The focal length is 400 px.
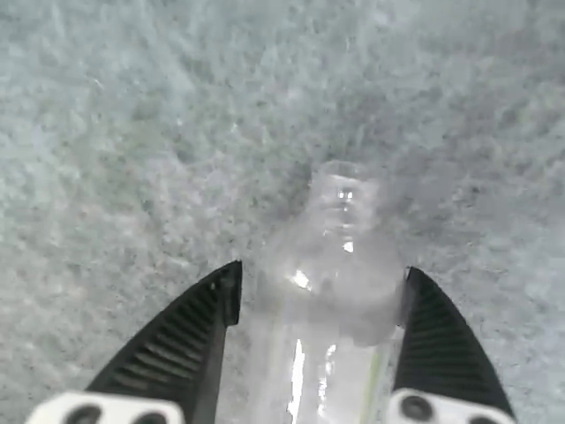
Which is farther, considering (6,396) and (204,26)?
(6,396)

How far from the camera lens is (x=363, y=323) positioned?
0.450ft

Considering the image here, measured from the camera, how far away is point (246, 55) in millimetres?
112

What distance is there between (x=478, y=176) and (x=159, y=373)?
0.10 meters

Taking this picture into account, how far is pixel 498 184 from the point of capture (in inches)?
4.93

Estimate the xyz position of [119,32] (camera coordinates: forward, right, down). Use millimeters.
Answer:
(111, -47, -50)

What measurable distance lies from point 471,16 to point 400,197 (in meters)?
0.05

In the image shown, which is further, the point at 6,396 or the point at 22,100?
the point at 6,396

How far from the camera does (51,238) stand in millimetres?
136

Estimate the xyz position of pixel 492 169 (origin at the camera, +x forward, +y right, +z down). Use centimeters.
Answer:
(12.3, 6.2, -1.4)

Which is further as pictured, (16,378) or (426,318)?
(16,378)

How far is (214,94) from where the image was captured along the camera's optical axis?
0.12 metres

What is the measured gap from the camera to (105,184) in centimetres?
12.8

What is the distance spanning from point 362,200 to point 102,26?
9.0cm

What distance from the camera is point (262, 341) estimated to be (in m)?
0.14

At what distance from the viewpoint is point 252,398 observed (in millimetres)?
160

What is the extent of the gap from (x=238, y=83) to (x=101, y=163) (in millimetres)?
50

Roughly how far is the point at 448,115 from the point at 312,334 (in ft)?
0.28

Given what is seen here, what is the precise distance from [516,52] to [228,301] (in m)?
0.11

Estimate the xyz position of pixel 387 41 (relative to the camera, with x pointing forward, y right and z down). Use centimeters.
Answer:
(10.9, 2.7, -4.7)

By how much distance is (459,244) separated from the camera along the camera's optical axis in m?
0.13
